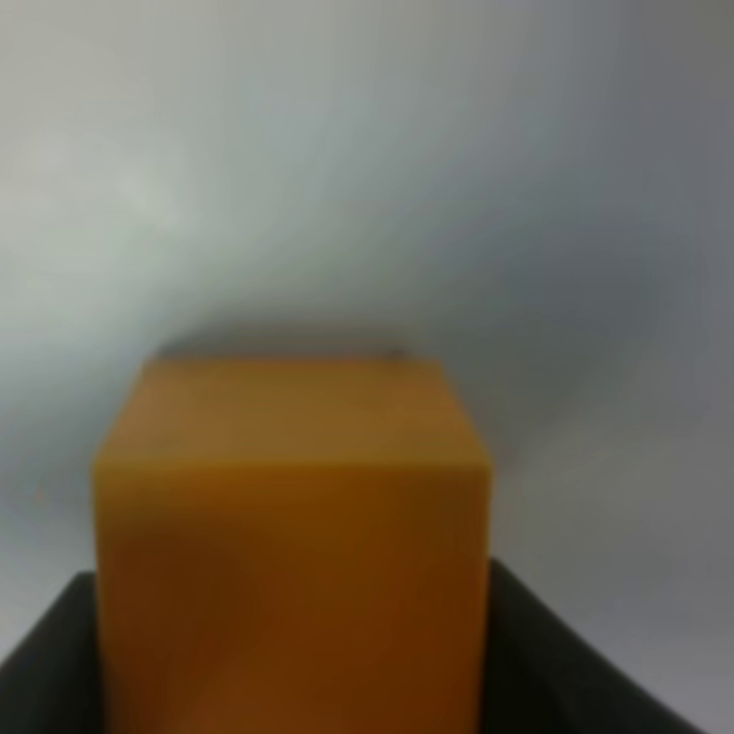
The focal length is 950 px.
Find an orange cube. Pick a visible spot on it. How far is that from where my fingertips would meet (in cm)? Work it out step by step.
Where the fingertips would meet: pixel (265, 612), depth: about 12.0 cm
Orange cube: pixel (289, 531), depth: about 10.3 cm
Forward = object depth - fingertip depth = 10.3 - 12.0 = -1.7 cm
Right of the fingertips: about 0.2 cm
Down from the fingertips: about -1.3 cm
Distance = sqrt(forward^2 + right^2 + down^2) = sqrt((-1.7)^2 + 0.2^2 + (-1.3)^2) = 2.1 cm
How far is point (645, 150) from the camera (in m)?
0.12
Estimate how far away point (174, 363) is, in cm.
13.0
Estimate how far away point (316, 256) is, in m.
0.12
